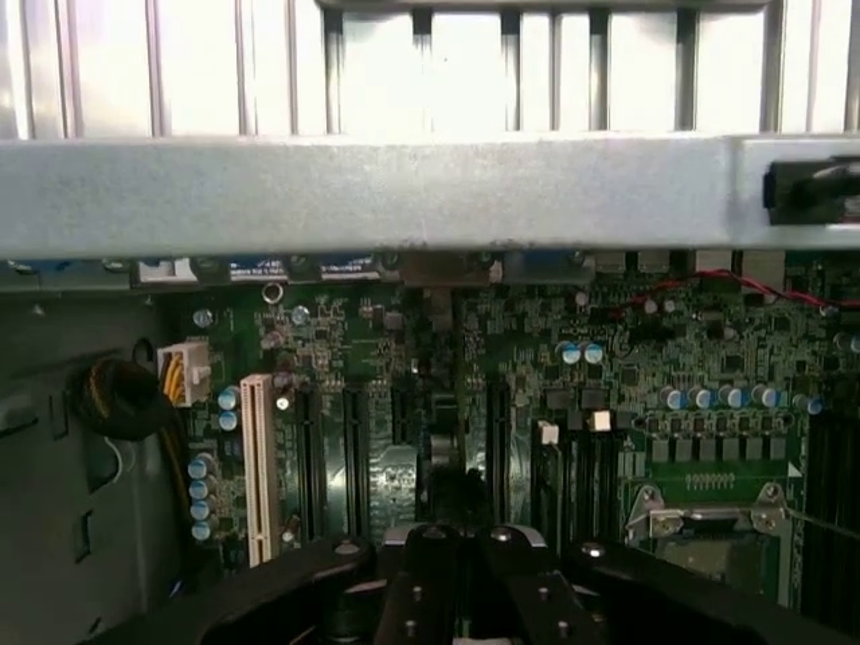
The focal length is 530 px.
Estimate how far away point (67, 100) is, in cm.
23.1
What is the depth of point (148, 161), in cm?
7.3
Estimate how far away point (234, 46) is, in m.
0.23
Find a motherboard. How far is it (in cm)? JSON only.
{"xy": [637, 403], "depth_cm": 23.1}
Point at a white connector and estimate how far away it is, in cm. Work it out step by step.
Pixel: (192, 352)
Endpoints: (184, 343), (184, 406)
Size in pixels = 406 - 343 = 63 px
Physical size ≈ 2.5 cm
Distance from the camera = focal length · physical size / size in pixels = 530 · 2.5 / 63 = 21.0 cm
